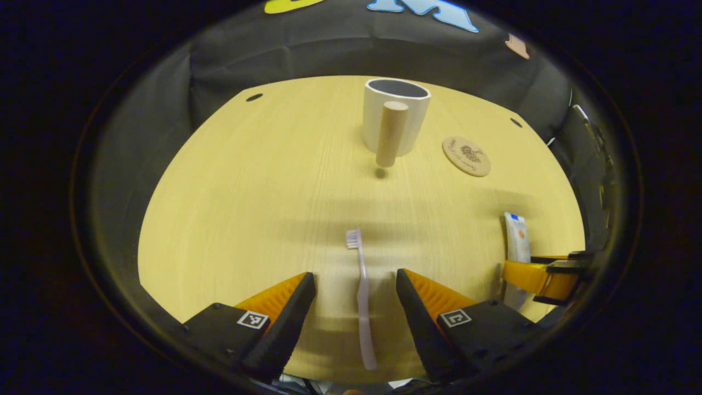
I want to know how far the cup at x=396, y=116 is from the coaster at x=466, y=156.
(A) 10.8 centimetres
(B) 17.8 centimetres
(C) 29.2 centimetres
(B) 17.8 centimetres

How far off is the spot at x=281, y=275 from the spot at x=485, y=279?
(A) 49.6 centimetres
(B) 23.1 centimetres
(B) 23.1 centimetres

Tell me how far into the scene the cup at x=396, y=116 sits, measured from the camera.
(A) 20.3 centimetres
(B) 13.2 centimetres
(B) 13.2 centimetres

